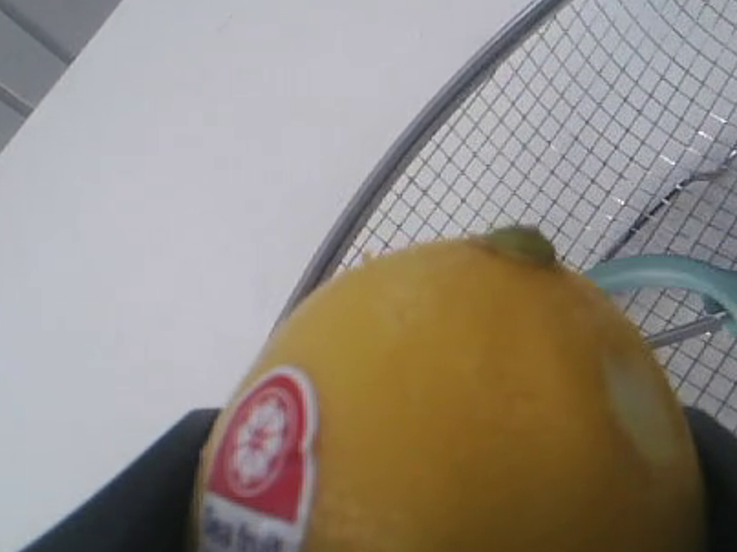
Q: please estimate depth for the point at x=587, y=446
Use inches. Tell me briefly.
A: Around 3.3 inches.
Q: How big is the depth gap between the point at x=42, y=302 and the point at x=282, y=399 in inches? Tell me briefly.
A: 13.4 inches more distance.
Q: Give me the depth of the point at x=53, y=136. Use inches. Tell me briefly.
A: About 18.8 inches.
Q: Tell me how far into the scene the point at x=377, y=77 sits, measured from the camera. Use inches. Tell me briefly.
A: Looks like 14.8 inches.
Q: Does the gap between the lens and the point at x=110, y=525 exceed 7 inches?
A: no
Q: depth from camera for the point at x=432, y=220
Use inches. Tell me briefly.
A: It's roughly 11.2 inches from the lens.
